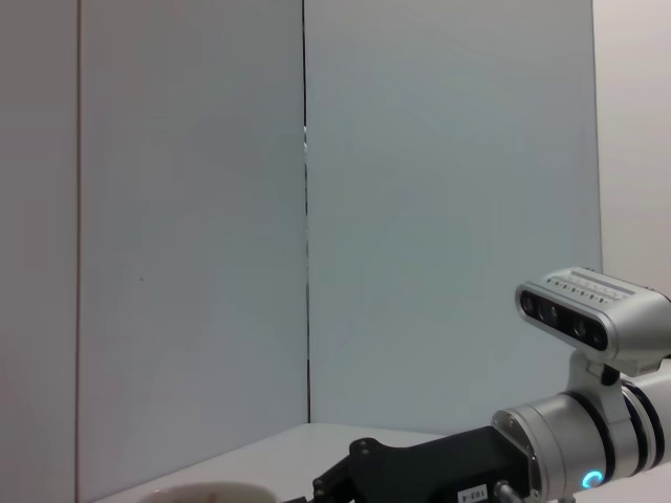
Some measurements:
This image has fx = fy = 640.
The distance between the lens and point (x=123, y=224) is 63.3 centimeters.
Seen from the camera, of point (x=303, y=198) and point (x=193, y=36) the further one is point (x=303, y=198).
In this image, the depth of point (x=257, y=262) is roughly 81.8 centimeters.
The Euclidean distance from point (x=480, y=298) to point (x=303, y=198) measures 28.7 centimeters.
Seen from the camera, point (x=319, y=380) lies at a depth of 91.0 centimeters.
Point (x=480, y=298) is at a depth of 80.7 centimeters.
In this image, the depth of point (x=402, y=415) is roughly 85.3 centimeters.
